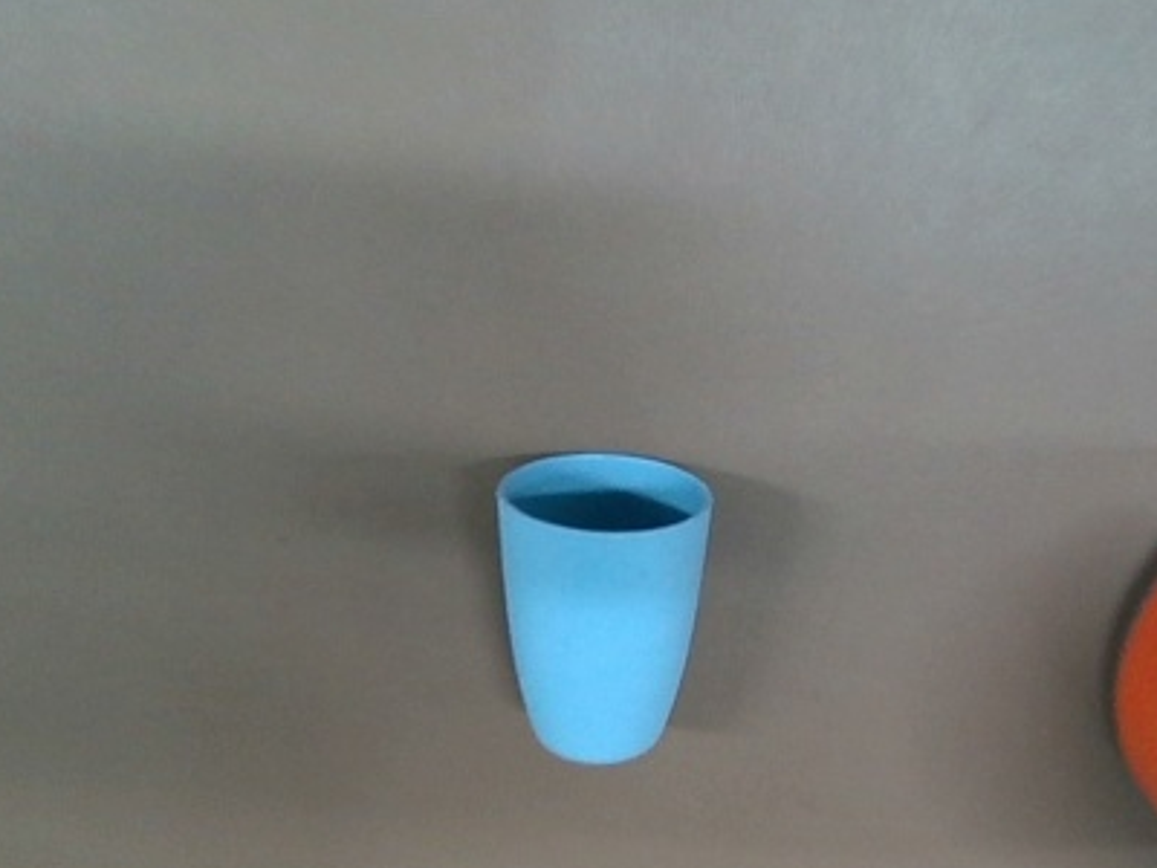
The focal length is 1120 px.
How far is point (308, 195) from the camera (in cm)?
40.4
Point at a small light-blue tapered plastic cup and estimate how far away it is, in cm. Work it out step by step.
Pixel: (562, 580)
Endpoints: (604, 452), (604, 762)
Size in pixels = 762 - 452 = 310 px
Physical size ≈ 12.0 cm
Distance from the camera = focal length · physical size / size in pixels = 1120 · 12.0 / 310 = 43.4 cm
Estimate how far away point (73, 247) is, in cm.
41.3
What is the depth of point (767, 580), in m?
0.459
